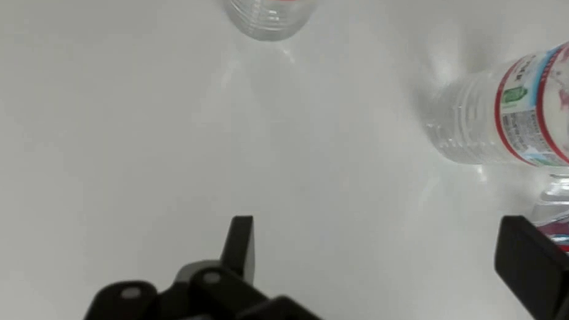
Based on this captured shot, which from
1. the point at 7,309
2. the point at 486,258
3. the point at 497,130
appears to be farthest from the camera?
the point at 486,258

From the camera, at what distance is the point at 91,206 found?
0.322 metres

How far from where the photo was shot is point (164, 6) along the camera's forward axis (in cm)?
32.3

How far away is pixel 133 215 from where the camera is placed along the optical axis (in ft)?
1.066

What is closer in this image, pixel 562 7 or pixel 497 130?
pixel 497 130

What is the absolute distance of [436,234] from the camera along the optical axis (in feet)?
1.139

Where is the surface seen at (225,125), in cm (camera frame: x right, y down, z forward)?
(-4.2, -2.4, 32.9)

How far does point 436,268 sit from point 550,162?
145 millimetres

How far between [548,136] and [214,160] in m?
0.211

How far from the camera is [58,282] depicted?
32.1 centimetres

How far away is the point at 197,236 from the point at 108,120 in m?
0.103

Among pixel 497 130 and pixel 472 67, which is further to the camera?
pixel 472 67

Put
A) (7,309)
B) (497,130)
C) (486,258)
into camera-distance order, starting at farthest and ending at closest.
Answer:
(486,258) → (7,309) → (497,130)

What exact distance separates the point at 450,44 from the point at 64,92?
28.1 centimetres

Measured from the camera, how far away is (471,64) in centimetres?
34.5

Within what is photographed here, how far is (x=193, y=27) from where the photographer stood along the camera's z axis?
1.066 feet

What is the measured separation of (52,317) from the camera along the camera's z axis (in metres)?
0.322

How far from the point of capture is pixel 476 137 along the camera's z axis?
278 millimetres

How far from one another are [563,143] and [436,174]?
13.9 cm

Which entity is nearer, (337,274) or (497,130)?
(497,130)

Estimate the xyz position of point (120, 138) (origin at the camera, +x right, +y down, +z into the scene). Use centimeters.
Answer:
(-11.6, -1.5, 32.2)

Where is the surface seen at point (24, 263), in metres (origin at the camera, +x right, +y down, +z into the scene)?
(-0.183, 0.073, 0.319)

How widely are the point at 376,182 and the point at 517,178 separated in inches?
4.48
